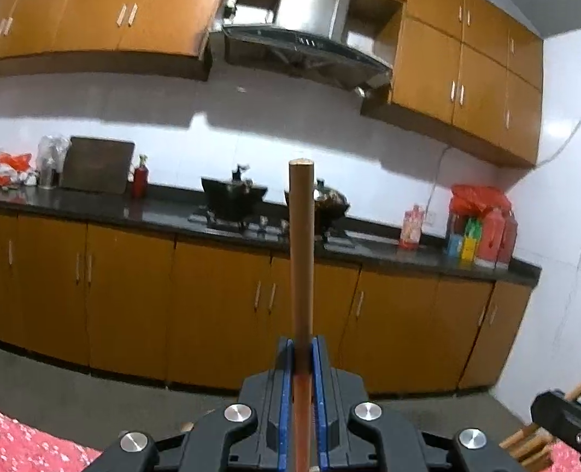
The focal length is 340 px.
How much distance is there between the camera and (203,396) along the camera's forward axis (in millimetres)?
1371

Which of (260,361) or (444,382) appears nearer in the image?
(260,361)

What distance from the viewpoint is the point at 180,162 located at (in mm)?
1723

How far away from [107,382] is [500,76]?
8.678 feet

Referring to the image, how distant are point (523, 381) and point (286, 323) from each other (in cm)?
148.1

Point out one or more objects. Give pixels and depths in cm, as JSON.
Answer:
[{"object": "upright wooden chopstick", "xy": [302, 246], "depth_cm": 9.2}]

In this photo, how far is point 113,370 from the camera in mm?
1276

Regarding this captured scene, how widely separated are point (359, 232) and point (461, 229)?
0.654 meters

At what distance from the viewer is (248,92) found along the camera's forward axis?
5.670ft

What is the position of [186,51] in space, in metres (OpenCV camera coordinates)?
(-0.467, -0.830, 1.293)

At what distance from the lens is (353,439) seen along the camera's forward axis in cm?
6.7

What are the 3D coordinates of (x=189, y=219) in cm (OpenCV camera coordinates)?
(-42.4, -7.2, 138.3)

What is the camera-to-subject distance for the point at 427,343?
1.519 meters

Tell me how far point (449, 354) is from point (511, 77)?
1.696 meters

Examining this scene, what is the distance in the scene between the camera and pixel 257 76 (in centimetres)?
172.2

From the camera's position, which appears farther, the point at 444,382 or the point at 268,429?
the point at 444,382

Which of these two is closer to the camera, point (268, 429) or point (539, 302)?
point (268, 429)

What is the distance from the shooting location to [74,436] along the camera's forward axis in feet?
2.879
